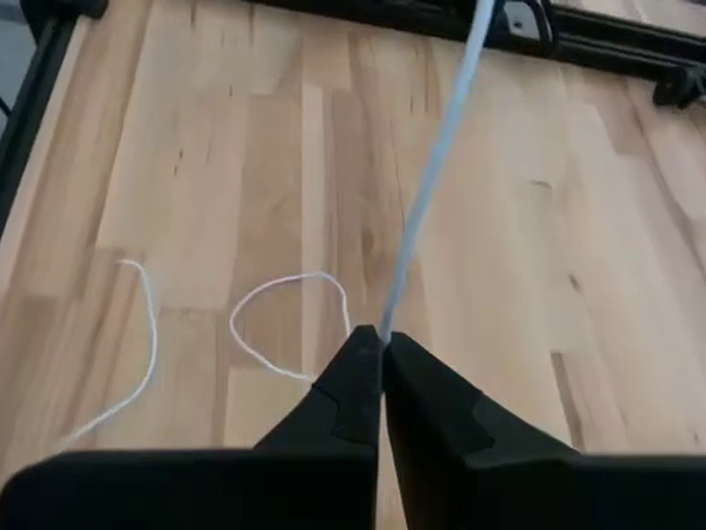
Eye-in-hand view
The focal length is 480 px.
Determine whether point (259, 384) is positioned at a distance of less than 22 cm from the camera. no
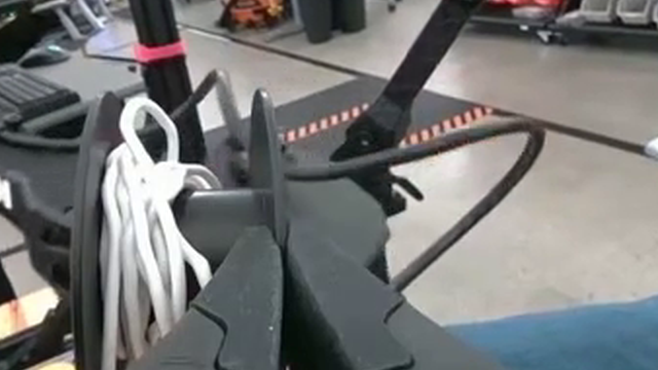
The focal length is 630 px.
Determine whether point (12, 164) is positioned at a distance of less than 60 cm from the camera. yes
